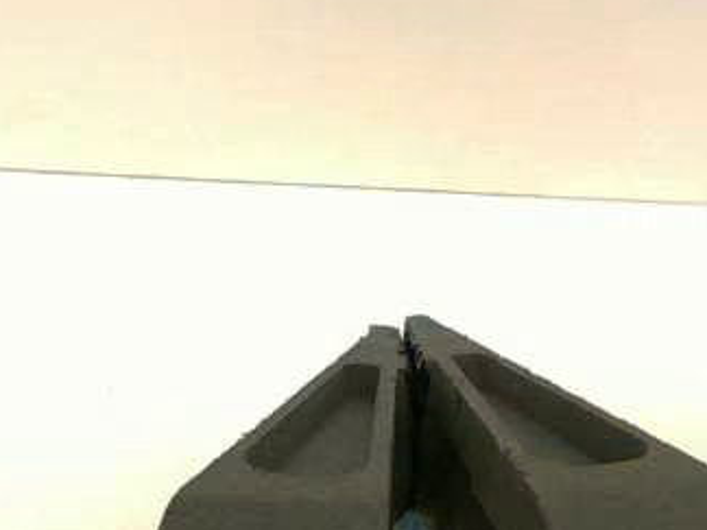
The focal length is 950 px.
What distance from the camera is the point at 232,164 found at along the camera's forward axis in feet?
2.44

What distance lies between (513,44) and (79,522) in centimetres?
45.8

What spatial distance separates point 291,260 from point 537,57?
24.9cm

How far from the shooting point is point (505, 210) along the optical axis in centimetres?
79.5

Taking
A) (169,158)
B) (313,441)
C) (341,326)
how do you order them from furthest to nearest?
1. (169,158)
2. (341,326)
3. (313,441)

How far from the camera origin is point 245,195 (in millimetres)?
741

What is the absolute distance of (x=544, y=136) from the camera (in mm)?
782

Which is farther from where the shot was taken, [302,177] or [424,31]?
[302,177]

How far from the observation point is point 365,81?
2.353ft

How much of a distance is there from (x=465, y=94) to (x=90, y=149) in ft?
0.96

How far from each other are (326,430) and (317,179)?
67.6cm

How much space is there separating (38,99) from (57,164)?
0.191ft

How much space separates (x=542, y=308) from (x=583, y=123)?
0.572ft

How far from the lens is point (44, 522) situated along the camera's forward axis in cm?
50.1

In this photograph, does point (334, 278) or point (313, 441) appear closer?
point (313, 441)

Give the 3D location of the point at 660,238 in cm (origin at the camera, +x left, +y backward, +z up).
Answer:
(-26.1, -80.8, 2.3)

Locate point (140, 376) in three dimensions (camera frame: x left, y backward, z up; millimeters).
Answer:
(131, -585, -68)

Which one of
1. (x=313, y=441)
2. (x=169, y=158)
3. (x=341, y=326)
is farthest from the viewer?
(x=169, y=158)

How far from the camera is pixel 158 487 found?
531 millimetres

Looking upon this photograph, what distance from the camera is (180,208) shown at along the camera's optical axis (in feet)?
2.34

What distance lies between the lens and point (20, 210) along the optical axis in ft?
2.22

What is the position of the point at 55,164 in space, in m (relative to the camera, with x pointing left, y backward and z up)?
(0.227, -0.715, 0.077)

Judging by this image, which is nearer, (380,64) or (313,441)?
(313,441)
